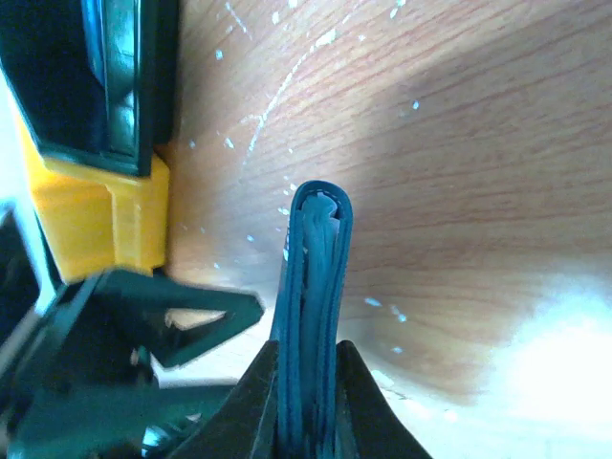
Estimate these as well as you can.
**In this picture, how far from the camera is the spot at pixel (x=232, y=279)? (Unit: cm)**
25.0 cm

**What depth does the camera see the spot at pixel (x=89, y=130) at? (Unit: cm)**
25.4 cm

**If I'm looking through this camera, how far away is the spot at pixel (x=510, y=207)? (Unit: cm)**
10.6 cm

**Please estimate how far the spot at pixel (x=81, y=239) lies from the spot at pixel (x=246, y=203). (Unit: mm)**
209 mm

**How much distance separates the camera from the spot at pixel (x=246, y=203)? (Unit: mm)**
214 mm

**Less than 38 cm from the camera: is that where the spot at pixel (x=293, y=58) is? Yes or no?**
yes

